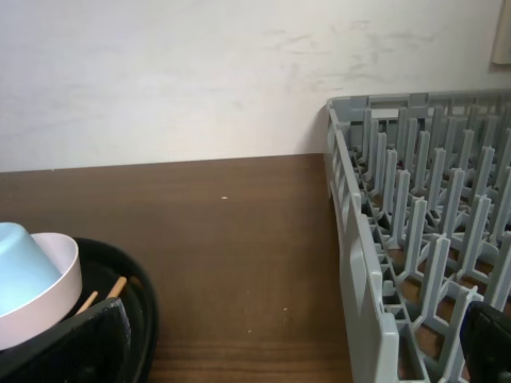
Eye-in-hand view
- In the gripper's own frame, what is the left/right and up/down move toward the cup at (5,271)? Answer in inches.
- Left 9.3 in, down 4.3 in.
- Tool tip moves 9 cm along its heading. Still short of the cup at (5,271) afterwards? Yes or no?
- Yes.
